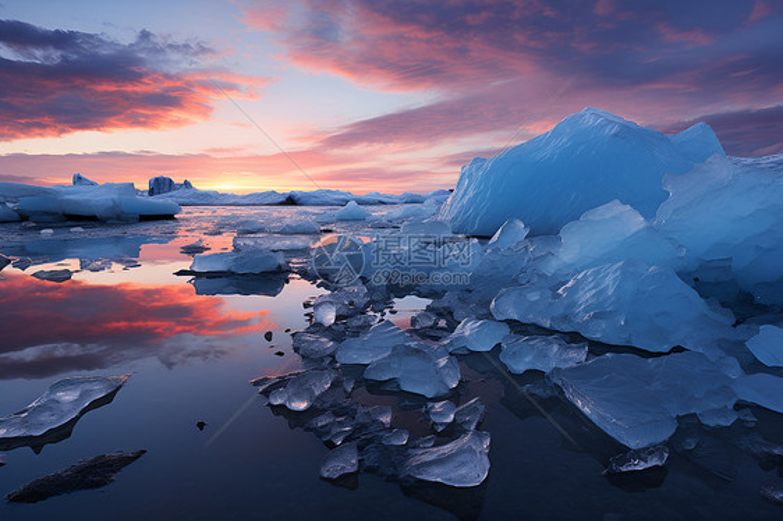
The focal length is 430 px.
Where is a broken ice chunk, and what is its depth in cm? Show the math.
Position in the image: (623, 311)
Edges: (498, 297), (732, 322)
Size in pixels = √((732 − 498)² + (322 − 297)²) = 235 px
Physical size ≈ 149.9 cm
Depth = focal length × physical size ÷ size in pixels = 430 × 149.9 ÷ 235 = 274.3 cm
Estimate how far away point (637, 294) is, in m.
2.799
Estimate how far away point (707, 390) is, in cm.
206.8
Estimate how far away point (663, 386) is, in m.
2.088
